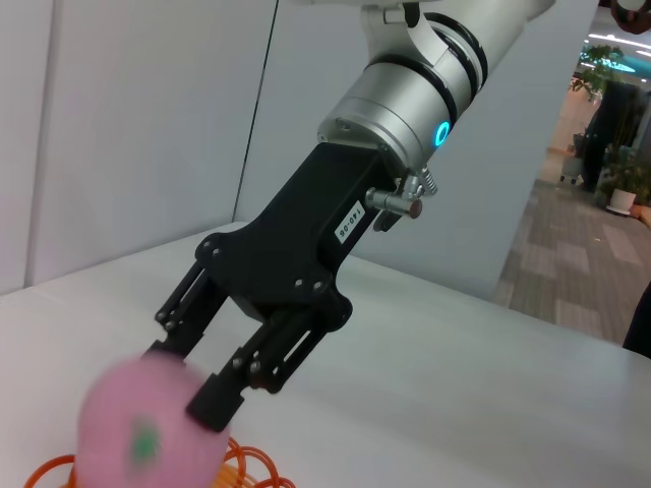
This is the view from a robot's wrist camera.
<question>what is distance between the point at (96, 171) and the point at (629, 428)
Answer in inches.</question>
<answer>21.2 inches</answer>
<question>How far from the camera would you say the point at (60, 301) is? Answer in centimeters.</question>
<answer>53.3 centimeters</answer>
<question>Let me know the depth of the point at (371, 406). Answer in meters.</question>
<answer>0.489 meters</answer>
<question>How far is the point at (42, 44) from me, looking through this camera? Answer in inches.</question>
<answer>19.0 inches</answer>
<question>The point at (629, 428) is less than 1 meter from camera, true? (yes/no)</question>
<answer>yes</answer>
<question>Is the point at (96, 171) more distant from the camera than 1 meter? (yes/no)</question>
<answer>no</answer>
